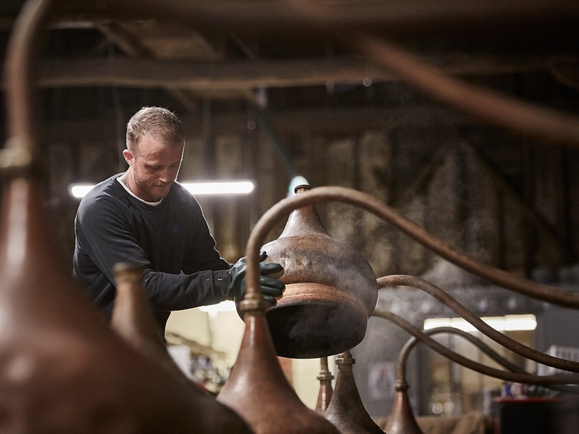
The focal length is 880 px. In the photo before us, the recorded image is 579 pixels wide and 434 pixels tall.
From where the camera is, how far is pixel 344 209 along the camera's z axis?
12.1 m

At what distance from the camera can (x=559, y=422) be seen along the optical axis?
57.4 inches

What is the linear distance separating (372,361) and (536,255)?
274cm

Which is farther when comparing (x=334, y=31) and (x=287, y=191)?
(x=287, y=191)

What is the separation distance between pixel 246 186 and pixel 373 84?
3512mm

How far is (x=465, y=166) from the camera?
12.2 m

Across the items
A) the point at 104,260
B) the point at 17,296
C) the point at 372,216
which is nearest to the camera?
the point at 17,296

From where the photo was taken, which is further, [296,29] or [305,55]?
[305,55]

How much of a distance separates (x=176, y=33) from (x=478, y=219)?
525 cm

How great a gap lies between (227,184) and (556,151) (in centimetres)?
496

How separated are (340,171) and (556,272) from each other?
322cm

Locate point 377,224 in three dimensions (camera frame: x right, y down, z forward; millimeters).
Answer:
(1194, 107, 11969)

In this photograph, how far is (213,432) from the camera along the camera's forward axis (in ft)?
3.36

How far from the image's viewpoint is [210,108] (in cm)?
1268

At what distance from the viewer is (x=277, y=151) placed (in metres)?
12.4

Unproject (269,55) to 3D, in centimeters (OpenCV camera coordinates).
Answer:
(-28, -226, 1223)

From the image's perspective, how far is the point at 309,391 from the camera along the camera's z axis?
36.7 feet

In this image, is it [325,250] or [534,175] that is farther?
[534,175]

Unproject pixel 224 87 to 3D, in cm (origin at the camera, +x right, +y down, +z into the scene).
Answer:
(-74, -147, 991)

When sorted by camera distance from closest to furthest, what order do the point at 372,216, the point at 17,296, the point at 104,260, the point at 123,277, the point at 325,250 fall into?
the point at 17,296 → the point at 123,277 → the point at 325,250 → the point at 104,260 → the point at 372,216

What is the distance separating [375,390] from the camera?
36.7 ft

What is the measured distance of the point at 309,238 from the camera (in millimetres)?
1847

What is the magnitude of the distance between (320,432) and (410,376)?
34.3 feet
